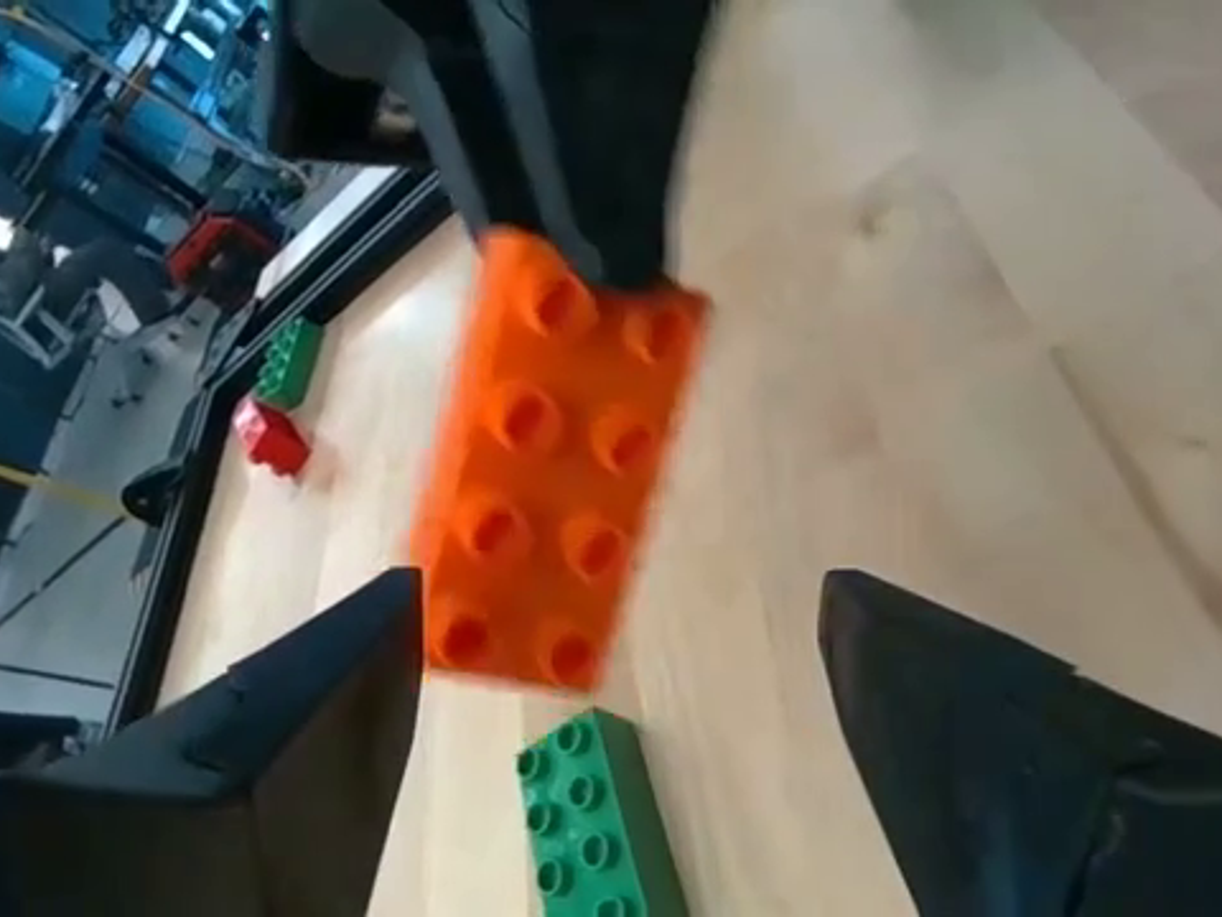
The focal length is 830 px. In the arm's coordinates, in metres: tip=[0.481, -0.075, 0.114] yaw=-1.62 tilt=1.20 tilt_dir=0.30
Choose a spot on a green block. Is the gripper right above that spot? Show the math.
Green block: at (607, 869)
Where the gripper would land: (966, 824)
Gap right in the image ≈ -0.083 m
Gap up in the image ≈ 0.002 m
Image right, in the arm's axes = (cos(yaw), sin(yaw)) = (cos(-1.62), sin(-1.62)) = (-0.049, -0.999)
Image up, in the arm's axes = (-sin(yaw), cos(yaw)) = (0.999, -0.049)
Move = gap right × image right + gap up × image up = -0.083 × (-0.049, -0.999) + 0.002 × (0.999, -0.049) = (0.006, 0.083) m
New position = tip + move = (0.481, -0.075) + (0.006, 0.083) = (0.487, 0.008) m
Distance to move = √(0.006² + 0.083²) = 0.083 m
Lined up (within 0.02 m)? 0.083 ≥ 0.02, so no
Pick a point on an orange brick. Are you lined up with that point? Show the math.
Orange brick: at (579, 357)
Where the gripper would land: (966, 824)
Gap right in the image ≈ 0.008 m, ignoring height (the point only appears left of the landing spot because of the viewpoint)
Gap up in the image ≈ 0.027 m
Image right, in the arm's axes = (cos(yaw), sin(yaw)) = (cos(-1.62), sin(-1.62)) = (-0.049, -0.999)
Image up, in the arm's axes = (-sin(yaw), cos(yaw)) = (0.999, -0.049)
Move = gap right × image right + gap up × image up = 0.008 × (-0.049, -0.999) + 0.027 × (0.999, -0.049) = (0.027, -0.009) m
New position = tip + move = (0.481, -0.075) + (0.027, -0.009) = (0.508, -0.084) m
Distance to move = √(0.027² + (-0.009)²) = 0.028 m
Lined up (within 0.02 m)? 0.028 ≥ 0.02, so no
